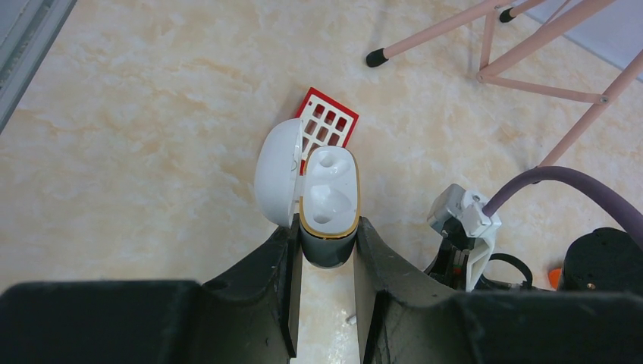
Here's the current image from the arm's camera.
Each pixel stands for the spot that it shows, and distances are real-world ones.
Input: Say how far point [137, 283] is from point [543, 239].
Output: ~56.2 centimeters
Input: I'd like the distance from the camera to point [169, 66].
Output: ~34.5 centimeters
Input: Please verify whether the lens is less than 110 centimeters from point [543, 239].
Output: yes
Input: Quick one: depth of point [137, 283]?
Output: ~3.5 centimeters
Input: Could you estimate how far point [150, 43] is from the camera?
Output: ~34.4 centimeters
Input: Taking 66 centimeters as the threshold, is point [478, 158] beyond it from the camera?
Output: no
